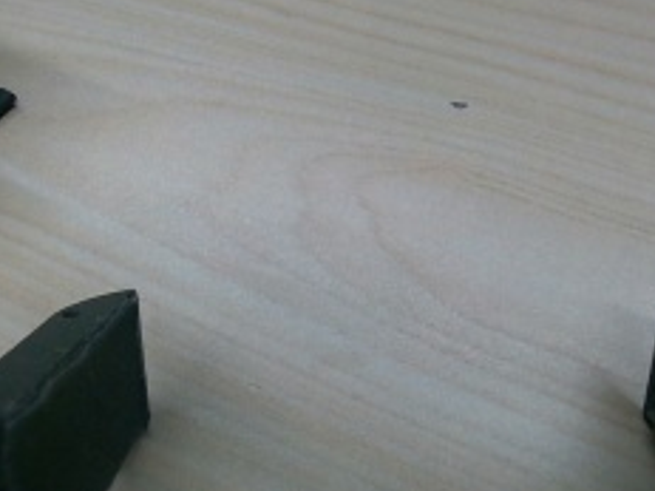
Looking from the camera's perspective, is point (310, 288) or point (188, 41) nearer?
point (310, 288)

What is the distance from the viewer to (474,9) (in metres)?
0.152

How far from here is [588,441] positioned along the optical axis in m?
0.096

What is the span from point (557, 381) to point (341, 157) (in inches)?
2.38

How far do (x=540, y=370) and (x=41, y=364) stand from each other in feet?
0.251

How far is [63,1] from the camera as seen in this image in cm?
15.7

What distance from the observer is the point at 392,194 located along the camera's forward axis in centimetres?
12.3

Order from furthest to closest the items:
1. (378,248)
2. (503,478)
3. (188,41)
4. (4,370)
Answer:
(188,41) > (378,248) > (503,478) > (4,370)

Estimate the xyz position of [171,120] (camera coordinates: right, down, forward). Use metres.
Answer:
(-0.033, -0.027, 0.135)

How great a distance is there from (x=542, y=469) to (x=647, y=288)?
40 mm

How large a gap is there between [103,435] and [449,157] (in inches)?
3.37

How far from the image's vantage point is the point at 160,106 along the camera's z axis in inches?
5.39

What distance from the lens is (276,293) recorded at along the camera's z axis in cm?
11.2

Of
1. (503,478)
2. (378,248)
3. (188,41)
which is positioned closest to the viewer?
(503,478)

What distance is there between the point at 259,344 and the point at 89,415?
1.54 inches

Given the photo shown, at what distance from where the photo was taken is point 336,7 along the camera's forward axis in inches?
6.05

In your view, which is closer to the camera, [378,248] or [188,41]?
[378,248]

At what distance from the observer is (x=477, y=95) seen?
0.449 ft

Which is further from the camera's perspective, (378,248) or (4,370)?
(378,248)

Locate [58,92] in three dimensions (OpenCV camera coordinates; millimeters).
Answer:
(-60, -34, 140)

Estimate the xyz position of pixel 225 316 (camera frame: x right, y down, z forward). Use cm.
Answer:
(-1.8, 1.3, 11.0)

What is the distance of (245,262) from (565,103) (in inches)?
3.06

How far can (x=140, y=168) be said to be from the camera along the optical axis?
0.419 feet
